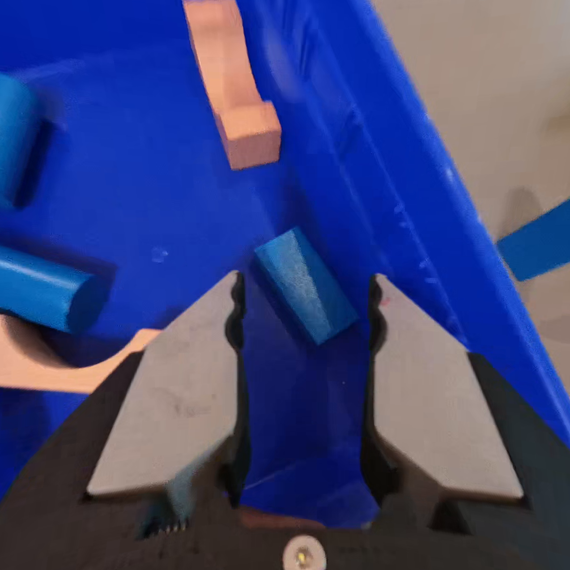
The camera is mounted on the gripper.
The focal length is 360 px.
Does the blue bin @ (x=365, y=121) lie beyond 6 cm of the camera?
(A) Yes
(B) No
(A) Yes
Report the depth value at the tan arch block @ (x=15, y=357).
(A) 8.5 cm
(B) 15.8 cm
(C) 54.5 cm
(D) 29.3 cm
(B) 15.8 cm
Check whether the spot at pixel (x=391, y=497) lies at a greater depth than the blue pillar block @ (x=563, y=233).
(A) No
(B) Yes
(A) No
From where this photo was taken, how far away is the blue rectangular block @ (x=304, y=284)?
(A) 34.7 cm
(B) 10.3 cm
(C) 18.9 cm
(C) 18.9 cm
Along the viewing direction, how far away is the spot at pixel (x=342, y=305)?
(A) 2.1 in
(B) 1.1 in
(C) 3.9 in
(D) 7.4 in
(D) 7.4 in
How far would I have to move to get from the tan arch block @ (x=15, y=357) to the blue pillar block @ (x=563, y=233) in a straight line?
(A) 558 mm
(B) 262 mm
(B) 262 mm
